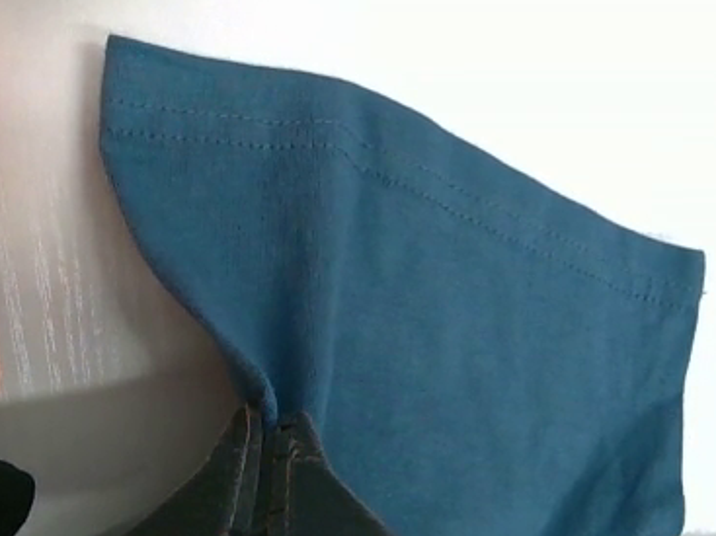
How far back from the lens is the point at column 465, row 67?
roughly 19.8 cm
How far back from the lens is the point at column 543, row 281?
roughly 20.7 cm
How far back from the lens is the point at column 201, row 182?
roughly 16.7 cm
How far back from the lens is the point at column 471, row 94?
roughly 19.8 cm
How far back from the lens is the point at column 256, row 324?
roughly 17.1 cm
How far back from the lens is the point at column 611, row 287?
roughly 21.6 cm
